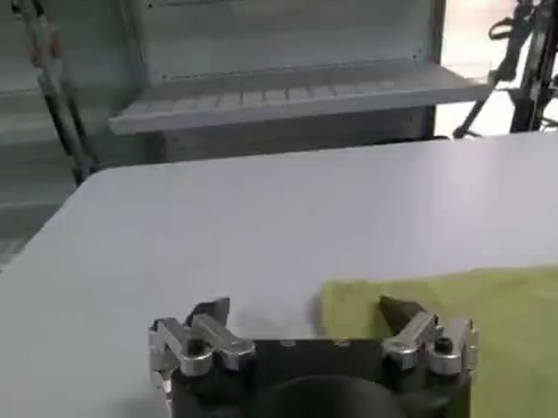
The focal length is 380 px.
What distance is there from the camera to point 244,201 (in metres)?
0.35

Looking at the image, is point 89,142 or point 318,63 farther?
point 318,63

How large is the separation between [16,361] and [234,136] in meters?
1.07

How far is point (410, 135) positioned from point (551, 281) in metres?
1.11

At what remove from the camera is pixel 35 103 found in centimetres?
101.5

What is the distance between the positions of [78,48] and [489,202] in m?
1.11

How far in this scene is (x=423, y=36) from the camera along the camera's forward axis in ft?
3.79

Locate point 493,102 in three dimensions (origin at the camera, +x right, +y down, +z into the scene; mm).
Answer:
(707, -349, 1217)

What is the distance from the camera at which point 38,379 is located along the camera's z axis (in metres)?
0.20

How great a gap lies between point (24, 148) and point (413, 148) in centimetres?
124.7

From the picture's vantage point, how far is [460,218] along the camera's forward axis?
29.7 cm

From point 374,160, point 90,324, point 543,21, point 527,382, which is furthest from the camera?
point 543,21

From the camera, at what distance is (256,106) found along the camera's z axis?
0.88 meters

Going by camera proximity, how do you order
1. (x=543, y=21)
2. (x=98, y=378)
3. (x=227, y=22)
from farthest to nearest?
(x=227, y=22) → (x=543, y=21) → (x=98, y=378)

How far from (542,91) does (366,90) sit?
0.49 metres

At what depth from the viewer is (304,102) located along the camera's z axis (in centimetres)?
88.1

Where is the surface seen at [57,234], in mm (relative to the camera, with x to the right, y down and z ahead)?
(-190, 22, 323)

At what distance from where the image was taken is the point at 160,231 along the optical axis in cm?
31.5

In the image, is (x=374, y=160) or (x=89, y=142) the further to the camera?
(x=89, y=142)

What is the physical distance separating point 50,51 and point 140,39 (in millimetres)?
459

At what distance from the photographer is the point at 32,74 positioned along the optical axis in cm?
114.2

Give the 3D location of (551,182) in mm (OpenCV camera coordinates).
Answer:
(249, -24, 336)

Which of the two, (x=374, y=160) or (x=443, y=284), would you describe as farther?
(x=374, y=160)
